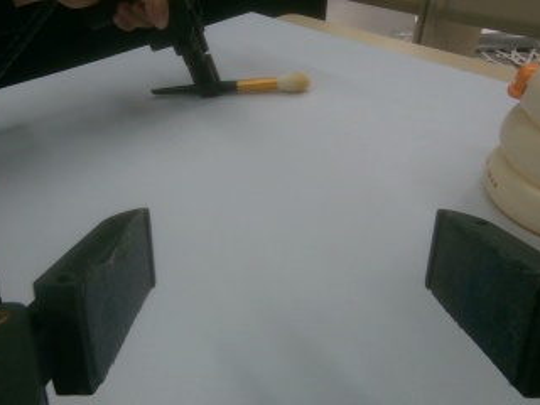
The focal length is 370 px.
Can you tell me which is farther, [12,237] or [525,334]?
[12,237]

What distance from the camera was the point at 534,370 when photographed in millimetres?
71

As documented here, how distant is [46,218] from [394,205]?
269mm

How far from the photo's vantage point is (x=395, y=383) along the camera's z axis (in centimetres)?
18.3

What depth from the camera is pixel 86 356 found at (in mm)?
64

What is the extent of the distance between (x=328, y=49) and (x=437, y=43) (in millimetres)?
1496

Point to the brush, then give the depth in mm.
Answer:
(253,83), 409 mm

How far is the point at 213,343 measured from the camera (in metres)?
0.202

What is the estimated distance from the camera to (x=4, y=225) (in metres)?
0.278

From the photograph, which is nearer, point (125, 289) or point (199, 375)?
point (125, 289)

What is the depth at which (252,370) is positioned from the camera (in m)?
0.190

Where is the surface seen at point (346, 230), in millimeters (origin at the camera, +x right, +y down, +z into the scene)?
(54, 20, 260)

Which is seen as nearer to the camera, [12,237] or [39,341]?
[39,341]

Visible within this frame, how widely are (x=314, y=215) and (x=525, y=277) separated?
20.2 cm

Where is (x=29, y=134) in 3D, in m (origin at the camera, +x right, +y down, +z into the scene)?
(-0.256, -0.073, 0.378)

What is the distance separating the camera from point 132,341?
20.4cm

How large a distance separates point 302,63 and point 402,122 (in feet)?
0.582

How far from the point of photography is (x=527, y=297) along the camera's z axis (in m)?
0.071
